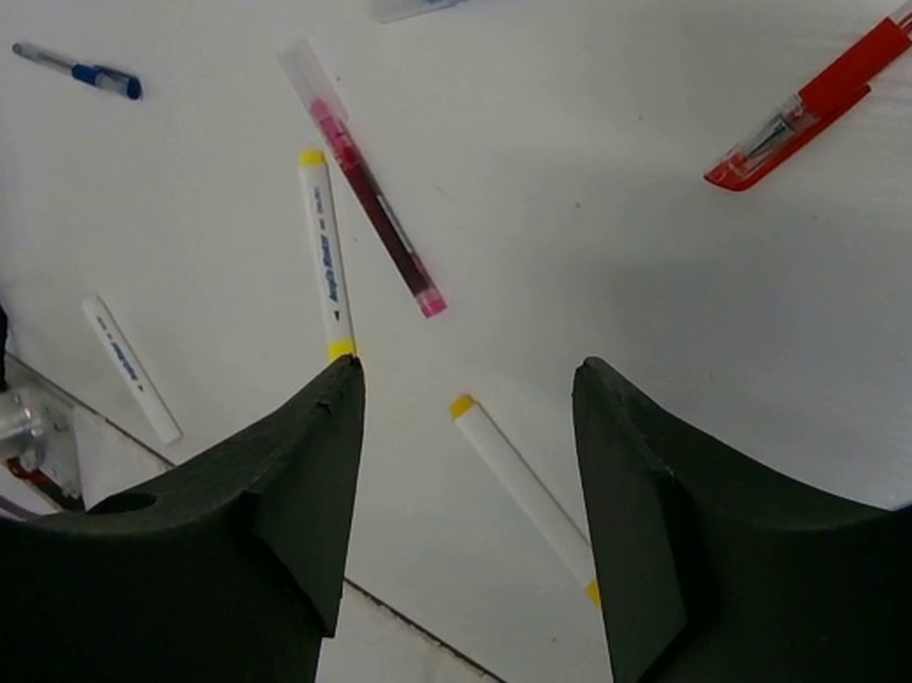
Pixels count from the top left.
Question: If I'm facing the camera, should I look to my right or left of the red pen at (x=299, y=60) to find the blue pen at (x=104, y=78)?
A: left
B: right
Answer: B: right

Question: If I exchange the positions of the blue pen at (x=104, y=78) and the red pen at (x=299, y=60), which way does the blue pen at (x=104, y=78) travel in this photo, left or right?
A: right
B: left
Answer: A: right

